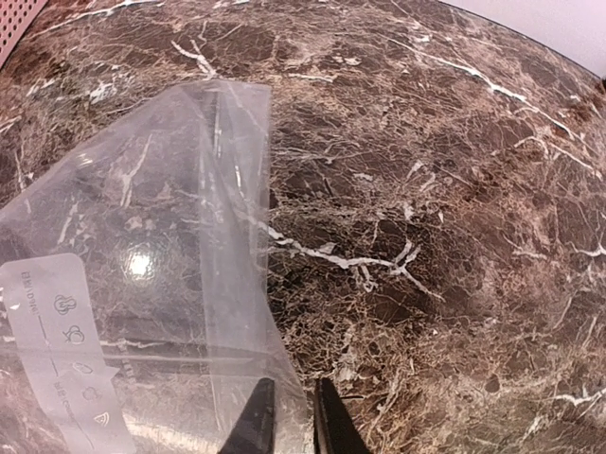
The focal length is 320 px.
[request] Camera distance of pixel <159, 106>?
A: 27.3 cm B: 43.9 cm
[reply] A: 27.3 cm
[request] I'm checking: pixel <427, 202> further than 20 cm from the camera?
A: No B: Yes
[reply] B: Yes
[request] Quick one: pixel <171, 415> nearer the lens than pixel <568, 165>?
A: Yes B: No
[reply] A: Yes
